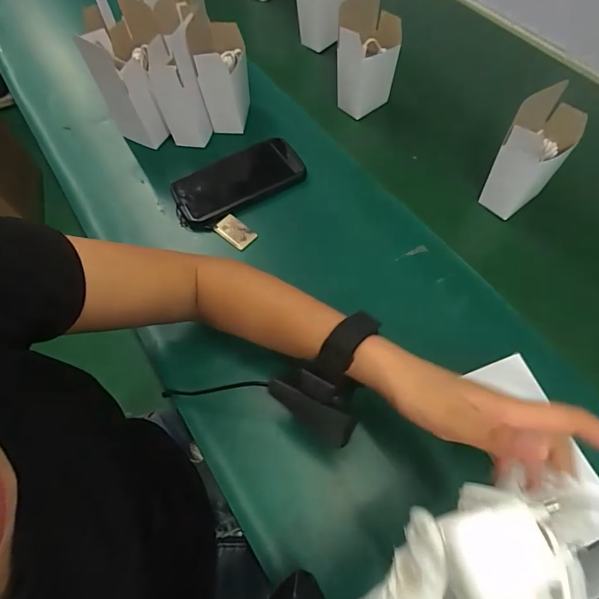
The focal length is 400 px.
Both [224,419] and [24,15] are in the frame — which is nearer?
[224,419]

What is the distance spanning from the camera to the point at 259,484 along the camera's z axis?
14.06 inches

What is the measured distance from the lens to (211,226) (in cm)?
49.2

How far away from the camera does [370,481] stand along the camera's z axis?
0.36m

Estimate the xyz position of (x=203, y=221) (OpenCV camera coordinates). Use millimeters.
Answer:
(-118, -96, 490)

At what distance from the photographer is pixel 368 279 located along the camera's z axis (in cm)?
46.6

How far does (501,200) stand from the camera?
472mm

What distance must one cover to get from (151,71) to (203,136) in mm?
98

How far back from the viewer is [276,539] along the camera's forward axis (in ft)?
1.08

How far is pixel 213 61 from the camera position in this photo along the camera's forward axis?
623 mm

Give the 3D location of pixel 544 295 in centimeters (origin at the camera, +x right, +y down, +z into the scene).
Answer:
(31.3, -0.5, 50.8)

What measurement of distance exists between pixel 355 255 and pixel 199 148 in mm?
278

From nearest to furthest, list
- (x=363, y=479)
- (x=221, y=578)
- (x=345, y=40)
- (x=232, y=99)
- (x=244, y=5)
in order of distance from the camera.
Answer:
(x=363, y=479) < (x=221, y=578) < (x=345, y=40) < (x=232, y=99) < (x=244, y=5)

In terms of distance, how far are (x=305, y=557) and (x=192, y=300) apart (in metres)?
0.23

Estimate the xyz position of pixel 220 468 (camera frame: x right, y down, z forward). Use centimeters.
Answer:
(-7.1, 15.3, 36.3)

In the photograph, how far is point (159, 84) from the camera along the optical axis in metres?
0.51

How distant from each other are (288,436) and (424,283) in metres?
0.22

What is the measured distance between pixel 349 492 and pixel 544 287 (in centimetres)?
36.0

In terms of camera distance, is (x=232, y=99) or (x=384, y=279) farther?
(x=232, y=99)

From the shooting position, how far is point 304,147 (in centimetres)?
55.5

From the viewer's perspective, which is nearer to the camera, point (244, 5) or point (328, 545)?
point (328, 545)

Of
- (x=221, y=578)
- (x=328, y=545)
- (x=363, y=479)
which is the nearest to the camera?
(x=328, y=545)

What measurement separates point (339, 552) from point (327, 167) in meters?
0.45
